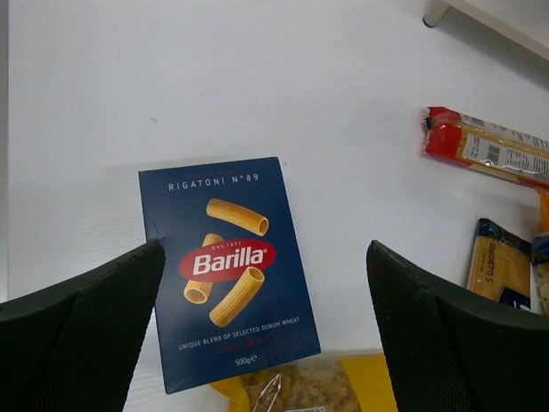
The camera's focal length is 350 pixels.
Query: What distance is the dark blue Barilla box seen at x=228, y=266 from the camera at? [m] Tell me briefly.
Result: It's roughly 0.313 meters from the lens.
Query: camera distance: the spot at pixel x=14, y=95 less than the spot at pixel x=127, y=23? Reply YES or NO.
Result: YES
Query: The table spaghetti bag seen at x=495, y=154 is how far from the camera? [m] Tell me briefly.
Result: Looks like 0.488 meters.
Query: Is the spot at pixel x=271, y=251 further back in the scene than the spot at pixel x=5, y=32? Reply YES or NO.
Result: NO
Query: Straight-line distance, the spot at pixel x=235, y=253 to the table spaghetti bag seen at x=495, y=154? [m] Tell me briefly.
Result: 0.405 meters or so.
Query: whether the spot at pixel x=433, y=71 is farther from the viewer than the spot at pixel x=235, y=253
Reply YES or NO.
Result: YES
